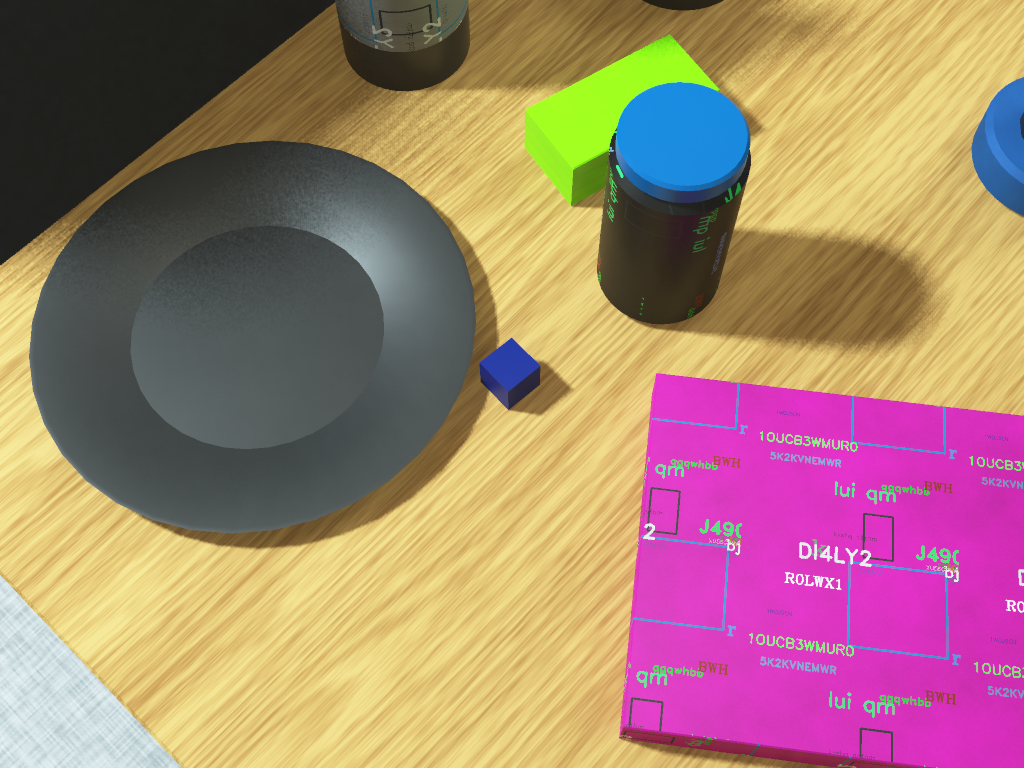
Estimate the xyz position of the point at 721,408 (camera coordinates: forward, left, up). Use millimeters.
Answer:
(740, -120, -14)

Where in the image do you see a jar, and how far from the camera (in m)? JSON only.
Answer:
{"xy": [671, 201], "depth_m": 0.678}

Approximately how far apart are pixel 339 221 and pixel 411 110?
0.103 m

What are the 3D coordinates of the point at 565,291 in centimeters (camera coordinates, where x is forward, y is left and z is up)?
(80.9, -3.4, 5.8)

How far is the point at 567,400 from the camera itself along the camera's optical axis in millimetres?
776

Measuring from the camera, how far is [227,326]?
795 mm

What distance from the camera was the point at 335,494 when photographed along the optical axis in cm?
73.4

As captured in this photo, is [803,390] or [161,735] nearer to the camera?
[161,735]

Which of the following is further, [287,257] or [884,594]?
[287,257]

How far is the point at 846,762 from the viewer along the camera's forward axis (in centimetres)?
66.6

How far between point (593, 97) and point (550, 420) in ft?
0.699

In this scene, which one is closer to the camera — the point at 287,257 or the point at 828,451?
the point at 828,451

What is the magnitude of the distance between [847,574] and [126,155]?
30.70 inches

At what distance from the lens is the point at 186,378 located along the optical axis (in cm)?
77.9

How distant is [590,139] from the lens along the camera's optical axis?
80.9 centimetres

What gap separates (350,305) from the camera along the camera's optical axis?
0.801 metres

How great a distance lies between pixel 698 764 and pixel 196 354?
37.9cm

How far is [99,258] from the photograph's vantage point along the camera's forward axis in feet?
2.644
